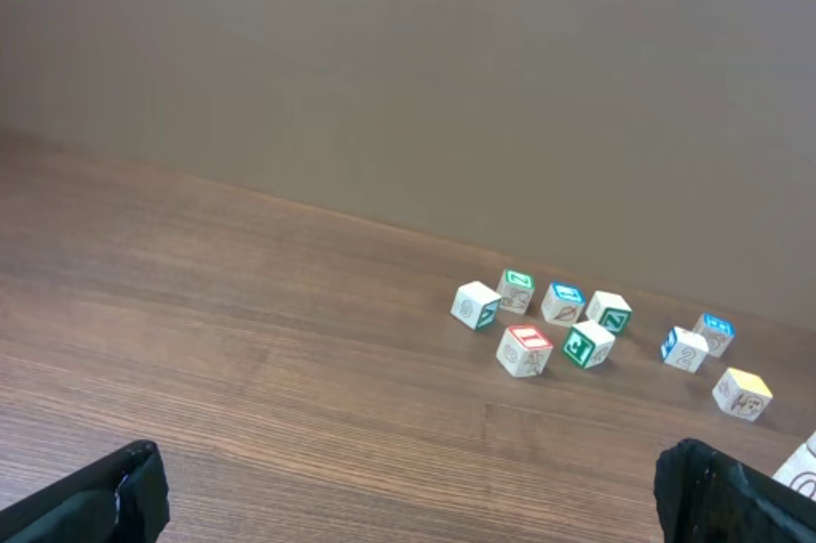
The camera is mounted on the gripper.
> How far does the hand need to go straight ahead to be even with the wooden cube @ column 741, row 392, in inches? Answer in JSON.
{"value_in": 11.3}
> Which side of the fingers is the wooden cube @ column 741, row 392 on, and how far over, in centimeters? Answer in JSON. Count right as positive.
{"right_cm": 27.5}
